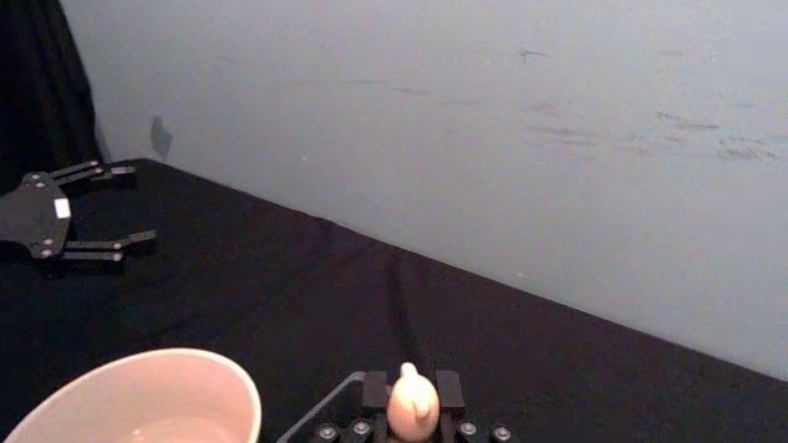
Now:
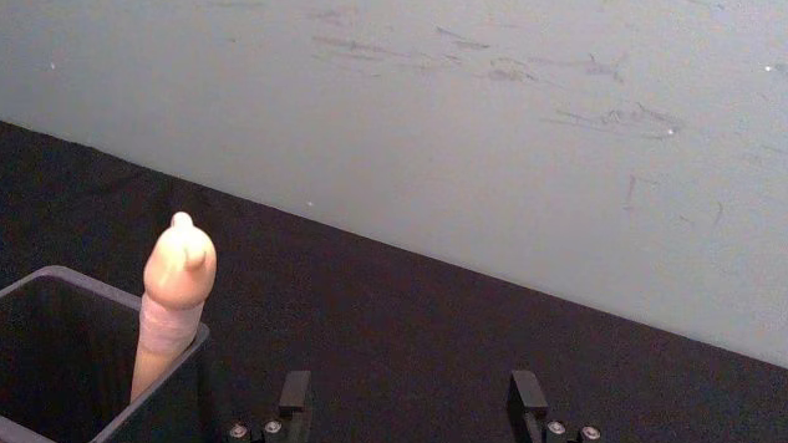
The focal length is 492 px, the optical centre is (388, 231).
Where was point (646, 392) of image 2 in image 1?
out of view
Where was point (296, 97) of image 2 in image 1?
[509, 179]
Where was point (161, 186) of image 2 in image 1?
[388, 257]
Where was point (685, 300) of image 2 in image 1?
out of view
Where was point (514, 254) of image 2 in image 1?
[752, 337]
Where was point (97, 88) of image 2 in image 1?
[337, 174]
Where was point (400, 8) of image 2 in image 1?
[615, 96]
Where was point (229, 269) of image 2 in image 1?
[452, 340]
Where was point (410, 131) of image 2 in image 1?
[626, 209]
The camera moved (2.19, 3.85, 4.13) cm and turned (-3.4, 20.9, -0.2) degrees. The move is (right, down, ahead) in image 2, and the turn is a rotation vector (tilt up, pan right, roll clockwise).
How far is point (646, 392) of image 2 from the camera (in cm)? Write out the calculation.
Same point in image 1: out of view, so can't triangulate
Depth: about 32.6 cm
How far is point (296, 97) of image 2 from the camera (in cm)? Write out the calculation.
Same point in image 1: (509, 179)
Lens distortion: small
Without the rotation = (509, 179) rotated by (3.4, -20.9, 0.2) degrees = (327, 151)
Shift in y = 151 - 97 = 54 px
Pixels from centre = 151 - 231 = -80 px
Depth = (focal length * move down - pixels from centre * move ahead) / shift = (492 * 3.85 - (-80) * 4.13) / 54 = (1894.2 - (-330.4)) / 54 = 2224.6 / 54 = 41.2 cm
